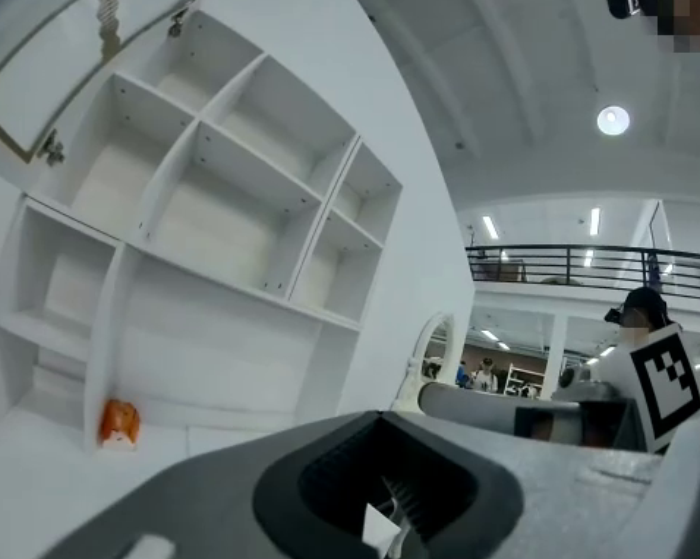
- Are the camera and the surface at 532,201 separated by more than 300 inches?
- no
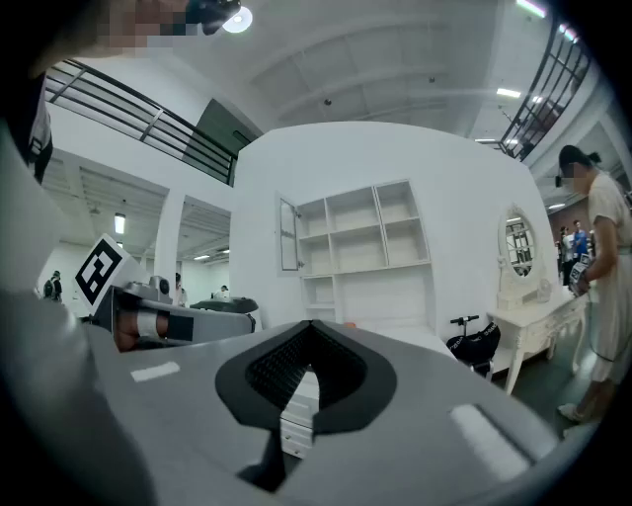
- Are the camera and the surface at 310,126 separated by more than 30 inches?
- yes
